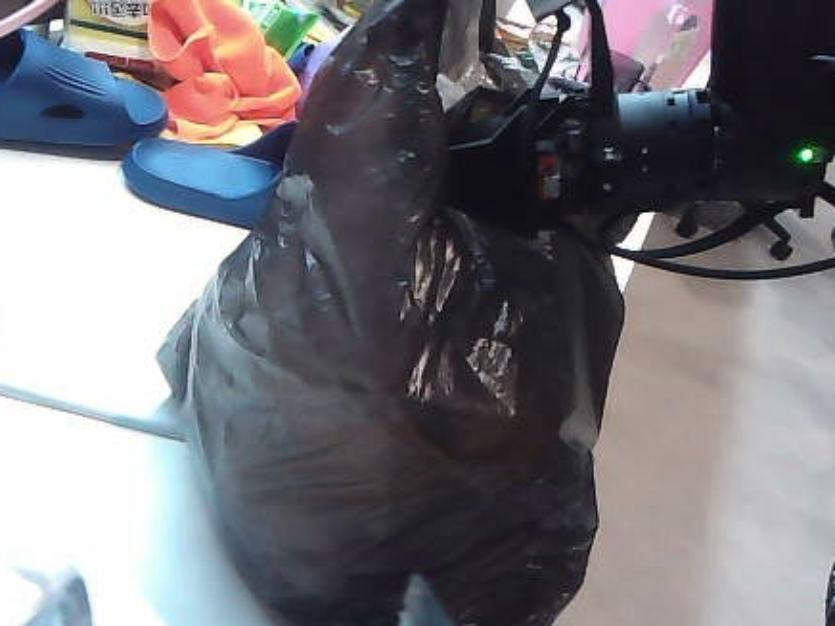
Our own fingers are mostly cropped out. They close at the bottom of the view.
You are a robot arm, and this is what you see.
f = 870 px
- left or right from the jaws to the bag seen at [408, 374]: right
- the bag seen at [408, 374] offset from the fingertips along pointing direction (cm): 23
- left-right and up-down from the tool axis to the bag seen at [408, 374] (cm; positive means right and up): (4, -14)
